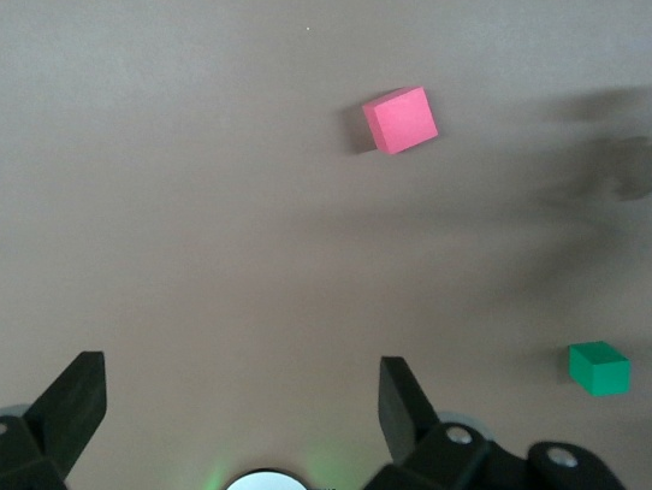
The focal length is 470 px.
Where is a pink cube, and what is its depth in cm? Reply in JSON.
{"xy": [401, 119], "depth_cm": 52.8}
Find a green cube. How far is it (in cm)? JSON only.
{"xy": [600, 369], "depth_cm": 61.7}
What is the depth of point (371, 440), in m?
0.696
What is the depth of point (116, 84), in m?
0.571
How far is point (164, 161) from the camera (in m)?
0.594
